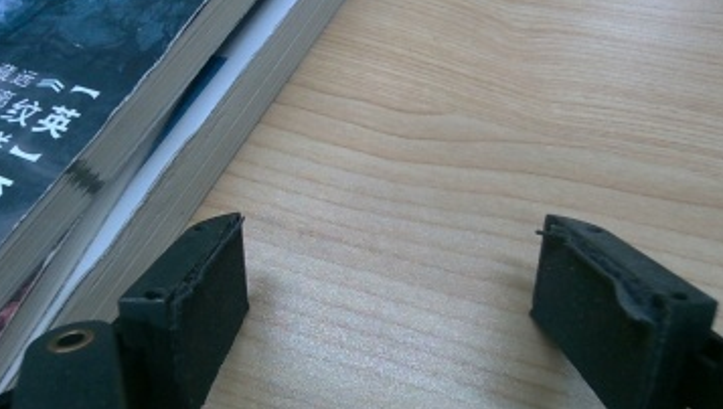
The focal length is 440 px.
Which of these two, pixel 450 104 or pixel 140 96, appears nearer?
pixel 140 96

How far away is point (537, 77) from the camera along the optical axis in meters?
0.143

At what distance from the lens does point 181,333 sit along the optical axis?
0.061m

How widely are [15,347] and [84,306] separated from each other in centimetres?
1.3

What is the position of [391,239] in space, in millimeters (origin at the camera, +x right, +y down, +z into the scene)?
(8, 9, 113)

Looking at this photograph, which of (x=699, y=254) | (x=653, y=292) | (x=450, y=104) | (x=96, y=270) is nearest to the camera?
(x=653, y=292)

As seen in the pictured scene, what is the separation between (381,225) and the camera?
11.5 centimetres

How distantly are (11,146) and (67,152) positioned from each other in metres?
0.012

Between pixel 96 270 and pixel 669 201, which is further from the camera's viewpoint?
pixel 669 201

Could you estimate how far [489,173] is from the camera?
4.86 inches

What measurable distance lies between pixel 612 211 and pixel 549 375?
0.049 m

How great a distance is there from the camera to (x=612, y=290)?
0.068 metres

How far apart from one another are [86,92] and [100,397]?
6.8cm

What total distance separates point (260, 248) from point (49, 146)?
49 mm

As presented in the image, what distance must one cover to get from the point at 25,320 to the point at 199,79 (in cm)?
6.7

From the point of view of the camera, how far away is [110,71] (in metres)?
0.094

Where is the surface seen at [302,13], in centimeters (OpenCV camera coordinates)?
(-1.8, -5.8, 13.4)

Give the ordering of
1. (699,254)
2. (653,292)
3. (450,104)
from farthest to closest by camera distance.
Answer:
(450,104), (699,254), (653,292)

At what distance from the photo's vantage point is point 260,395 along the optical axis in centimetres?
9.3

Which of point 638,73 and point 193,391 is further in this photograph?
point 638,73

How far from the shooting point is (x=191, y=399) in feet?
0.210

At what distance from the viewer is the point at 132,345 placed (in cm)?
6.0

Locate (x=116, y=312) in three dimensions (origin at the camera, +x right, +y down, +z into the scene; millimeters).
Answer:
(-48, 21, 84)
